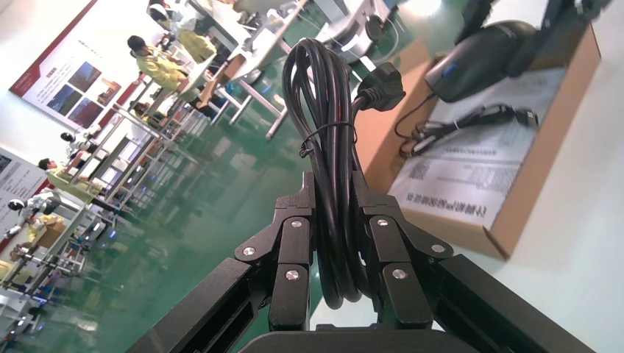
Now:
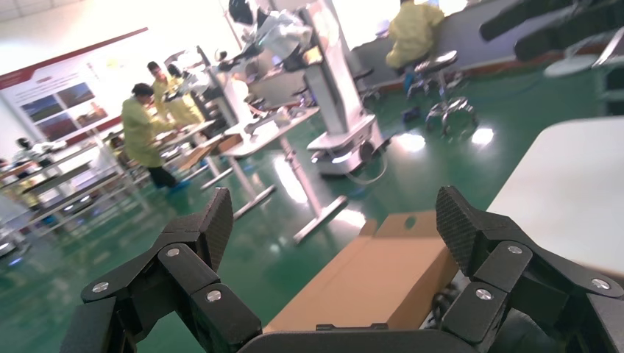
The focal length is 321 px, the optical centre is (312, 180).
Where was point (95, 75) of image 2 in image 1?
[91, 50]
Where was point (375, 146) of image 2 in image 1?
[382, 18]
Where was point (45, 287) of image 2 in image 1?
[143, 247]
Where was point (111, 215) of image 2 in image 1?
[165, 175]
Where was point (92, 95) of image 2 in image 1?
[99, 72]
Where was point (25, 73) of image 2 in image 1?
[33, 72]
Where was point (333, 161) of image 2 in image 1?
[343, 50]
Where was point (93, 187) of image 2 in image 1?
[140, 155]
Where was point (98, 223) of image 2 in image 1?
[158, 185]
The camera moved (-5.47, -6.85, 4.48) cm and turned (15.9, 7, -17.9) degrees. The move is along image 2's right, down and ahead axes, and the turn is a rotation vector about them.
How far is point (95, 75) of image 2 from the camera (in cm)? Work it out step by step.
Same point in image 1: (91, 50)
Lens distortion: small
With the camera's turn undone = (91, 50) rotated by (-15.9, -7, 17.9) degrees = (93, 73)
Disparity in x = 93 - 95 = -2 px, too small to triangulate
Estimated depth ≈ 525.7 cm
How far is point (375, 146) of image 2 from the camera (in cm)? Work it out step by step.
Same point in image 1: (382, 18)
Lens distortion: small
With the camera's turn undone = (382, 18) rotated by (-15.9, -7, 17.9) degrees = (366, 139)
Disparity in x = 366 - 375 = -9 px, too small to triangulate
Estimated depth ≈ 252.3 cm
